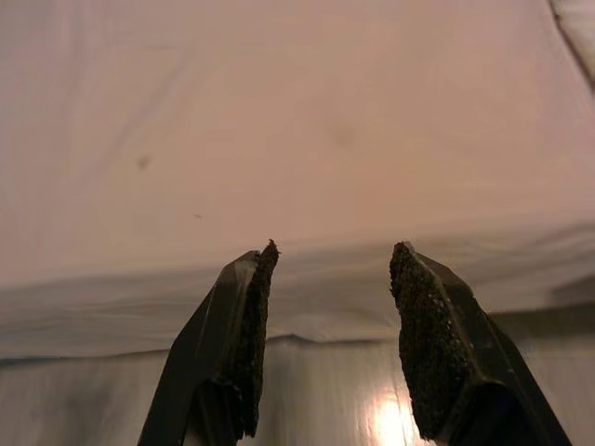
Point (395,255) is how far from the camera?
11.4 centimeters, roughly.
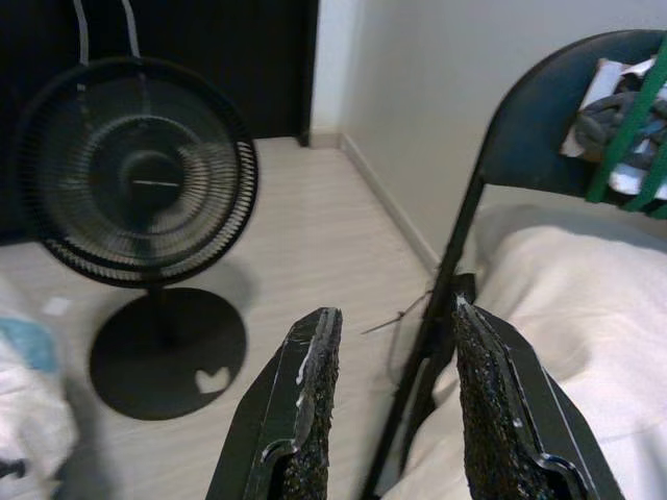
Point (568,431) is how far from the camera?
6.8 centimeters, roughly.
